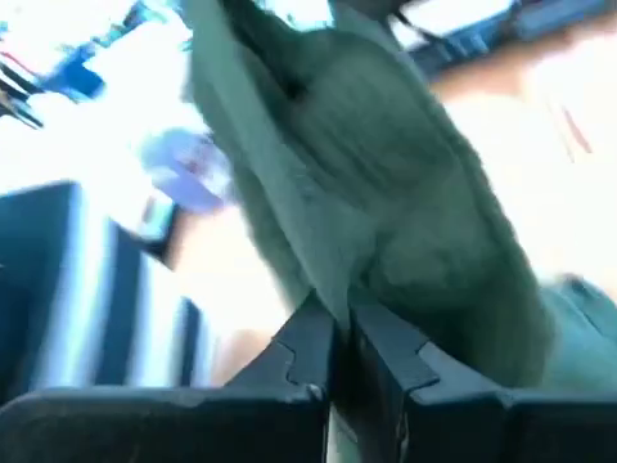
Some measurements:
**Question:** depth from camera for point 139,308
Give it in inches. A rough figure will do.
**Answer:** Point 139,308 sits about 14 in away.

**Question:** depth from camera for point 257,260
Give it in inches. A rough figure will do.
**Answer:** Point 257,260 sits about 22 in away.

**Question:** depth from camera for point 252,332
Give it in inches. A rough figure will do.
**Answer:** Point 252,332 sits about 19 in away.

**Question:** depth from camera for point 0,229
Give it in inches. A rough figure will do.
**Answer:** Point 0,229 sits about 15 in away.

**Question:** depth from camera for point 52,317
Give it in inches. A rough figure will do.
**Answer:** Point 52,317 sits about 10 in away.

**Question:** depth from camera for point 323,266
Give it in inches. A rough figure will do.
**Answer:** Point 323,266 sits about 4 in away.

